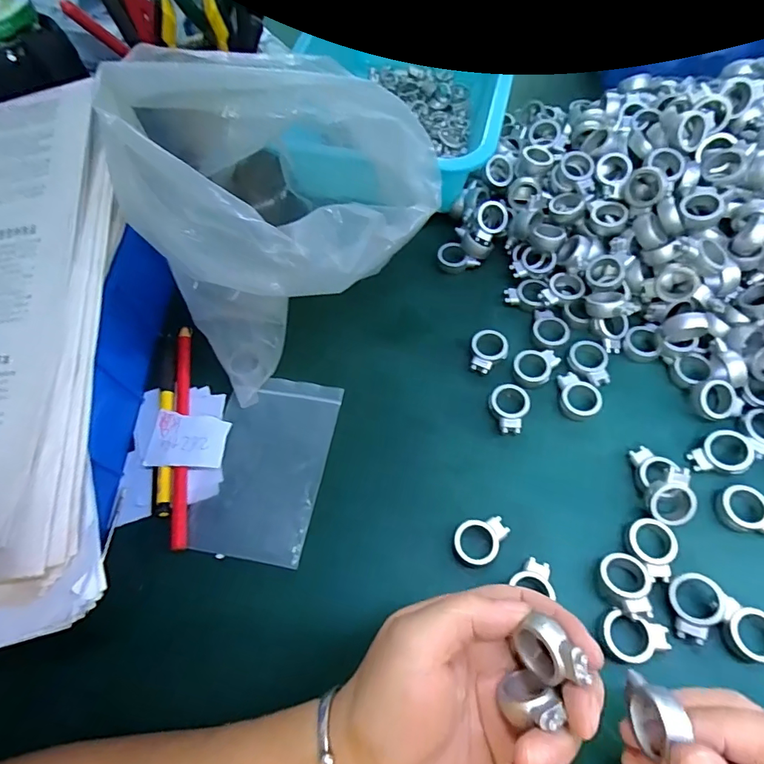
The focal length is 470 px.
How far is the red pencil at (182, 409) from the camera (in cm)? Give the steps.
Opposite edges: (183, 327), (178, 551)
Real size across the line of sight: about 15.7 cm
Apparent size = sqrt((183 - 178)^2 + (551 - 327)^2) = 224 px
Depth = focal length * real size / apparent size = 470 * 15.7 / 224 = 32.9 cm
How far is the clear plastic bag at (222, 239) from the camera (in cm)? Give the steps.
Opposite edges: (99, 68), (278, 360)
Real size across the line of sight: about 21.6 cm
Apparent size = sqrt((278 - 99)^2 + (360 - 68)^2) = 342 px
Depth = focal length * real size / apparent size = 470 * 21.6 / 342 = 29.7 cm
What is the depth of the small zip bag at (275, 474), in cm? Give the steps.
Opposite edges: (287, 379), (238, 559)
Real size across the line of sight: about 12.6 cm
Apparent size = sqrt((287 - 238)^2 + (559 - 379)^2) = 187 px
Depth = focal length * real size / apparent size = 470 * 12.6 / 187 = 31.7 cm
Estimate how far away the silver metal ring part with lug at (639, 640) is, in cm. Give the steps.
Opposite edges: (598, 631), (668, 631)
Real size across the line of sight: about 3.7 cm
Apparent size = 668 - 598 = 70 px
Depth = focal length * real size / apparent size = 470 * 3.7 / 70 = 24.8 cm
